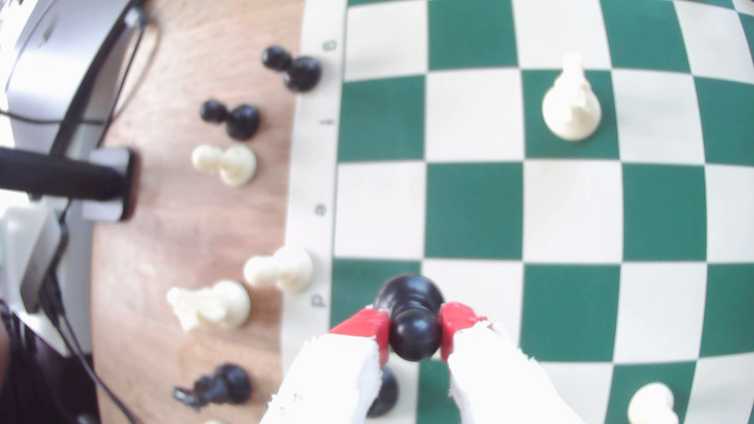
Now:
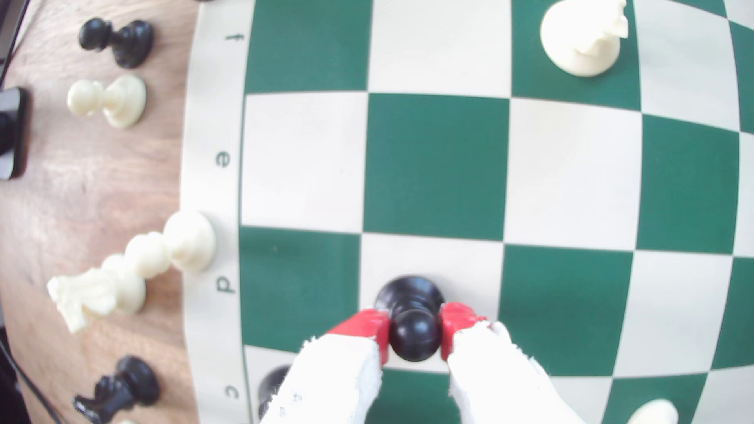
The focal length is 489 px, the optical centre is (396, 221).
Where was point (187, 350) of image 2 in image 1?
[282, 354]
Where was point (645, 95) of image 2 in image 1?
[623, 148]
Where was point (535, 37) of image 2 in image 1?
[539, 114]
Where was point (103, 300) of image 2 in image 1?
[214, 311]
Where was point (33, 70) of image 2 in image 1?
[140, 134]
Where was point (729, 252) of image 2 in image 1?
[703, 260]
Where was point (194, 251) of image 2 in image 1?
[296, 275]
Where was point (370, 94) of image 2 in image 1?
[427, 163]
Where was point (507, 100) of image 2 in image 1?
[521, 162]
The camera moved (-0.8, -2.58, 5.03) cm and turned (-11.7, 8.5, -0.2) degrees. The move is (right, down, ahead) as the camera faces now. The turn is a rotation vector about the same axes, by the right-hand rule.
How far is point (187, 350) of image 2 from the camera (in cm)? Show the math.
In image 1: (282, 354)
Lens distortion: too large to triangulate
Depth ≈ 14.4 cm
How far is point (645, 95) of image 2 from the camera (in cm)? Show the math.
In image 1: (623, 148)
Lens distortion: too large to triangulate
Depth ≈ 11.2 cm
